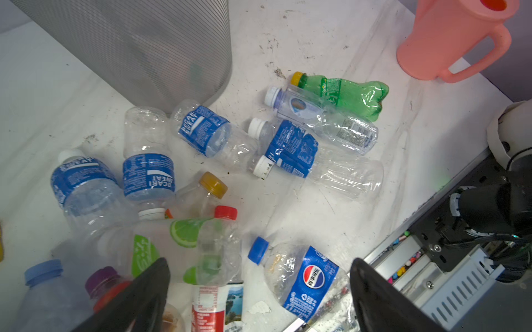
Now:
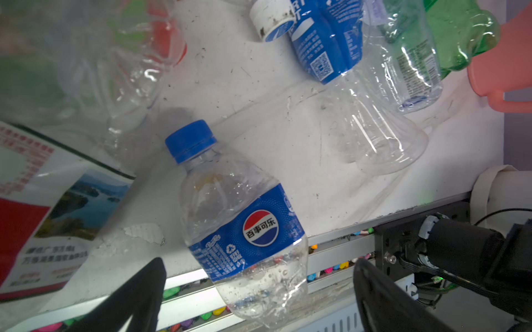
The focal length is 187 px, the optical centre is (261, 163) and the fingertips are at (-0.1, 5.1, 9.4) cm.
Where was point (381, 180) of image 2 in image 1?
[388, 194]
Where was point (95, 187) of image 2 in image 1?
[233, 294]
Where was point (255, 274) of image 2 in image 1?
[334, 307]
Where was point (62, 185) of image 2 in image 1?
[224, 299]
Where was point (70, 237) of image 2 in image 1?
[233, 322]
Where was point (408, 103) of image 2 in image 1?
[362, 148]
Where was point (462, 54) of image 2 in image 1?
[372, 106]
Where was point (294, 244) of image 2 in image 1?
[337, 277]
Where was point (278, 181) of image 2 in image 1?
[308, 244]
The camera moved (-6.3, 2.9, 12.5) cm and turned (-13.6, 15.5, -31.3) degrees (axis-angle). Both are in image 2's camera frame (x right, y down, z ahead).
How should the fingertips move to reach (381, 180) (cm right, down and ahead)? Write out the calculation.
Same point in image 1: (388, 194)
Lens distortion: small
With the camera's turn undone = (388, 194) rotated by (13.6, -15.5, 31.3) degrees = (305, 190)
Parallax in x = 305 - 381 = -76 px
Pixels from centre = 305 - 261 = 44 px
Depth = (focal length * move right - pixels from centre * move ahead) / parallax = (187 * (-6.3) - 44 * 12.5) / (-76) = (-1178.1 - 550) / (-76) = -1728.1 / (-76) = 22.7 cm
Right of the camera = (x - centre x) * depth / focal length = (381 - 261) * 22.7 / 187 = 14.6 cm
Down from the camera = (y - centre y) * depth / focal length = (180 - 163) * 22.7 / 187 = 2.1 cm
Offset = (right, down, depth) - fingertips = (14.6, 2.1, 22.7) - (-0.1, 5.1, 9.4) = (14.7, -3.0, 13.3) cm
Would the fingertips close on that exact spot? no
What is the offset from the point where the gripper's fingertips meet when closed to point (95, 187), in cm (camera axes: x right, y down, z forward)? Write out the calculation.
Same point in image 1: (233, 294)
Lens distortion: small, but non-square pixels can throw off triangulation
Depth ≈ 9.4 cm
Right of the camera = (x - centre x) * depth / focal length = (95 - 261) * 9.4 / 187 = -8.3 cm
Down from the camera = (y - centre y) * depth / focal length = (187 - 163) * 9.4 / 187 = 1.2 cm
Offset = (right, down, depth) - fingertips = (-8.3, 1.2, 9.4) - (-0.1, 5.1, 9.4) = (-8.2, -3.9, 0.0) cm
Would the fingertips close on that exact spot? no
